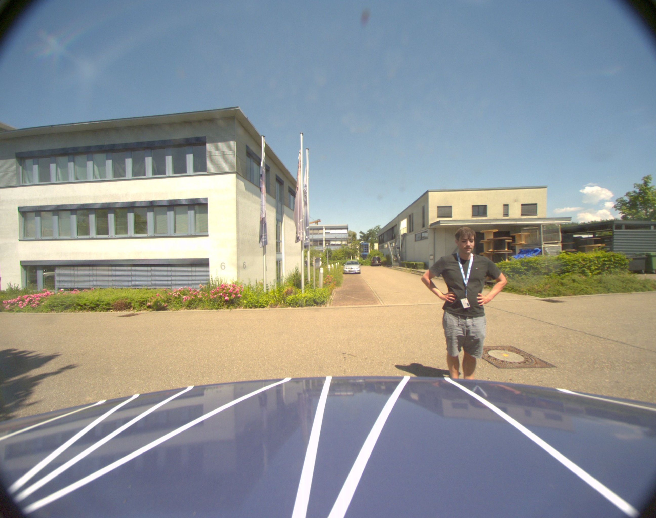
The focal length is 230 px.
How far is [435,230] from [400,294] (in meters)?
18.7

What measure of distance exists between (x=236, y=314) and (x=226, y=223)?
5.95m

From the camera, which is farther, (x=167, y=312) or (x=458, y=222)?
(x=458, y=222)

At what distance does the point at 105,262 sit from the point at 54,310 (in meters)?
4.63

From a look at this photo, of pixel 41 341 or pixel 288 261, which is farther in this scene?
pixel 288 261

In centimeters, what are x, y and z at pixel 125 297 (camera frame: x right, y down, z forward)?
(-850, 149, 961)

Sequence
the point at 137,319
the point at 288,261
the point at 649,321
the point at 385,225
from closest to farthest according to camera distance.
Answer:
the point at 649,321
the point at 137,319
the point at 288,261
the point at 385,225

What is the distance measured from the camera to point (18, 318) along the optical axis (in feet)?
29.0

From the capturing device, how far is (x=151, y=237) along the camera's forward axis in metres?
12.8

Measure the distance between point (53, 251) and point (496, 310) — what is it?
830 inches

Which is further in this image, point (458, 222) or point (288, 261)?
point (458, 222)

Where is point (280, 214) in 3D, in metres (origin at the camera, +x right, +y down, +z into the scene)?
(-4.02, -3.85, 19.00)

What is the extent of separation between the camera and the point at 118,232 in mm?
13165

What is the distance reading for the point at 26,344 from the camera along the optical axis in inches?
219

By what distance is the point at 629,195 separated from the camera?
69.0 ft

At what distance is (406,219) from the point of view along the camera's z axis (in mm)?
41420

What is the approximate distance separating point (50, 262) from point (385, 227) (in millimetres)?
55278

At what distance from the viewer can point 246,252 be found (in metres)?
13.0

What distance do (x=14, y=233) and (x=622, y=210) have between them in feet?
151

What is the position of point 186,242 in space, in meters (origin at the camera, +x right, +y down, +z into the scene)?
(-7.65, -1.04, 12.32)

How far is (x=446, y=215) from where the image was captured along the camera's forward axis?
30727 mm

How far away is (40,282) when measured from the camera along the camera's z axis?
15.6 meters

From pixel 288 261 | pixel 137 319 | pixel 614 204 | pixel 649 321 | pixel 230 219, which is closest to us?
pixel 649 321
